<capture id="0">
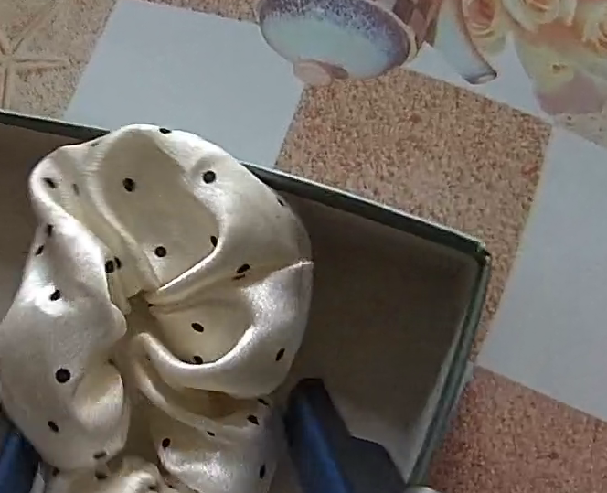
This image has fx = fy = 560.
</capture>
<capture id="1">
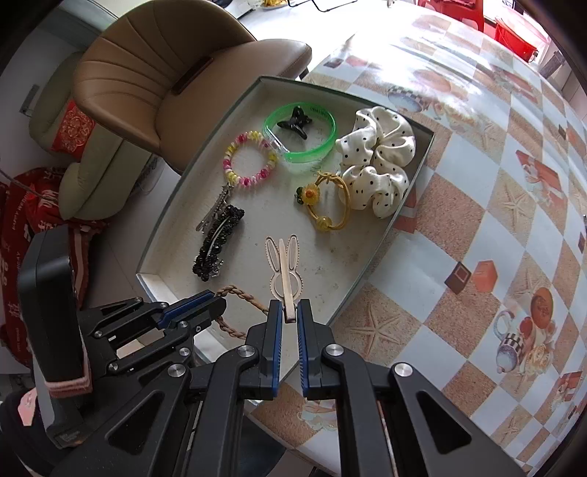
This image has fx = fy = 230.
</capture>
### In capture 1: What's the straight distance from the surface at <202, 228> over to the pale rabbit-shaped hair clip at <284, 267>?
about 5.8in

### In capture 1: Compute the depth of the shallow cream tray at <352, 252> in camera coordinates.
about 7.5in

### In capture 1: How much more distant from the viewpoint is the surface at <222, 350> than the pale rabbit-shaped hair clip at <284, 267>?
about 3.3in

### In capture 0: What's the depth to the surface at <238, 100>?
about 5.8in

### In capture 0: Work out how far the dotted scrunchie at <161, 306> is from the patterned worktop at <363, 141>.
about 2.8in

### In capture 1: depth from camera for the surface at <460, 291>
about 6.2in

